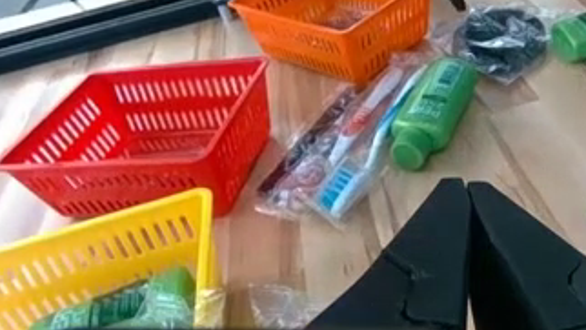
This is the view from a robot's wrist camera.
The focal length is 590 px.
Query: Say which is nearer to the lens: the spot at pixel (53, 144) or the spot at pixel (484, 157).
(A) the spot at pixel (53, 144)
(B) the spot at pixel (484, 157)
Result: (B)
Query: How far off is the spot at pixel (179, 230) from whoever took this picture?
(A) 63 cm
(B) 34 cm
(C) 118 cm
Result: (B)
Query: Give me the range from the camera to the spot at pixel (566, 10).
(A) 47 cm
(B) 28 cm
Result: (A)
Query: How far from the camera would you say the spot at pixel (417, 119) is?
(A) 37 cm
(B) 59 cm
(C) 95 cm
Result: (A)
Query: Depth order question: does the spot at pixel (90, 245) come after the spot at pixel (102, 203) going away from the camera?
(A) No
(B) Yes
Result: (A)
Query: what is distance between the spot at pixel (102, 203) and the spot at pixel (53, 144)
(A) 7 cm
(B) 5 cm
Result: (A)
